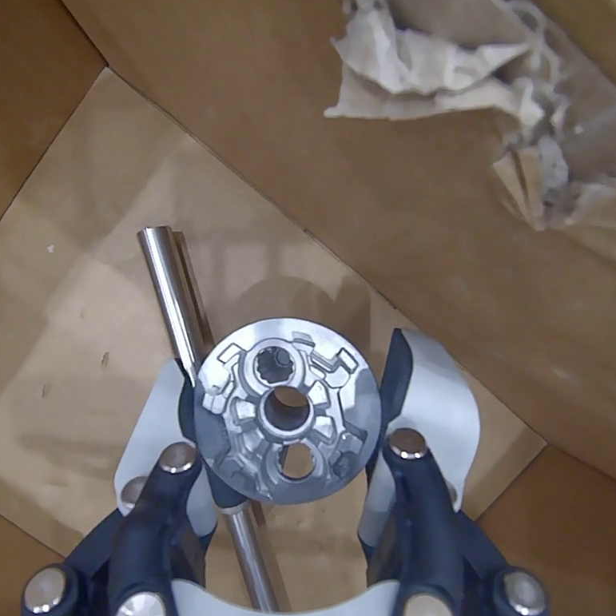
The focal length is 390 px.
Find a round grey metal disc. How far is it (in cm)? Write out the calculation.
Position in the image: (266, 378)
Opposite edges: (288, 318), (288, 502)
Apparent size = 502 - 318 = 184 px
Physical size ~ 5.1 cm
Depth = focal length * physical size / apparent size = 390 * 5.1 / 184 = 10.8 cm
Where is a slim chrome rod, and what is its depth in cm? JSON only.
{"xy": [166, 255], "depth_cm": 16.8}
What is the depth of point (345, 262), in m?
0.183
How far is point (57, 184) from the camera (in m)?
0.173
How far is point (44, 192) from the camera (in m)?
0.173
